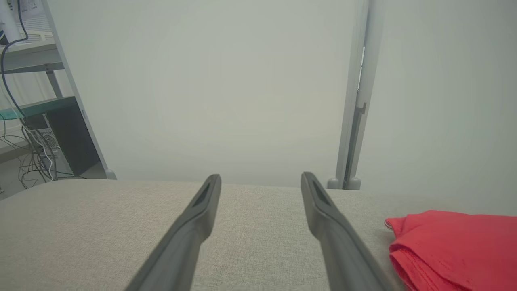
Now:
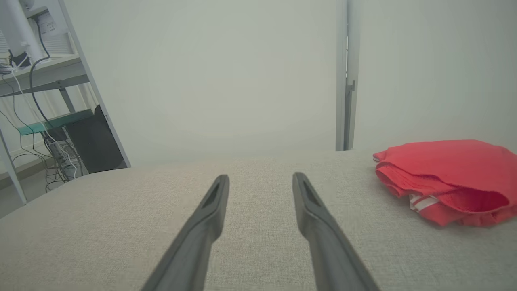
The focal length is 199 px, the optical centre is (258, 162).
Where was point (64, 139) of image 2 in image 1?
[45, 127]
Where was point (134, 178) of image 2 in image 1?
[90, 201]
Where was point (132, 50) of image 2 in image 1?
[114, 40]
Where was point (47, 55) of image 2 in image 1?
[24, 36]
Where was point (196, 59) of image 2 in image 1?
[186, 58]
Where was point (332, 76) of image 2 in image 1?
[340, 94]
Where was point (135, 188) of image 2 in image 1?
[84, 220]
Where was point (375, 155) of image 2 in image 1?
[388, 221]
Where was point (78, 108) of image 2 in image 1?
[65, 94]
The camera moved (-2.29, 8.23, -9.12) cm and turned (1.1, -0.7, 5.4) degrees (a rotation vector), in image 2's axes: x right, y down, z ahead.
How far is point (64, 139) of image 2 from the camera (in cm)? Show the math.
Match in image 1: (45, 127)
Lens distortion: too large to triangulate
Depth: about 121.5 cm
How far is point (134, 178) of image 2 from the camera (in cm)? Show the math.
Match in image 1: (90, 201)
Lens distortion: small
With the camera's turn undone = (90, 201) rotated by (-1.1, 0.7, -5.4) degrees = (98, 220)
Parallax in y = 220 - 178 = 42 px
Pixels from centre = 220 - 162 = 58 px
Depth = (focal length * move down - pixels from centre * move ahead) / parallax = (199 * 8.23 - 58 * (-9.12)) / 42 = (1637.77 - (-528.96)) / 42 = 2166.73 / 42 = 51.6 cm
